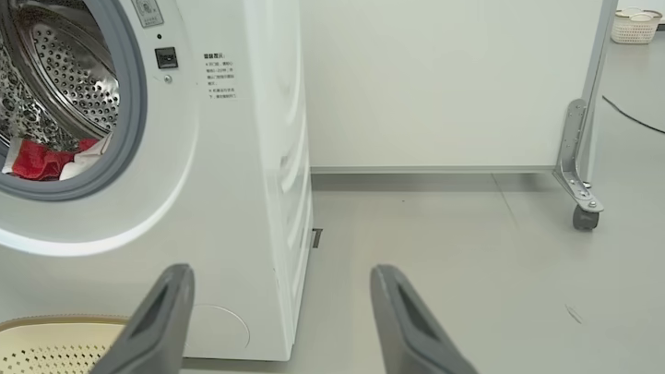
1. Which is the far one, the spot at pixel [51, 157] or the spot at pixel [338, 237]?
It would be the spot at pixel [338, 237].
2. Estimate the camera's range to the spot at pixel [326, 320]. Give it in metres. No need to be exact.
The camera is 0.78m from the spot at pixel [326, 320].
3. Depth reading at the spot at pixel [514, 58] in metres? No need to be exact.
Somewhere near 1.04m.
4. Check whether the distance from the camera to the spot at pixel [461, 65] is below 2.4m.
yep
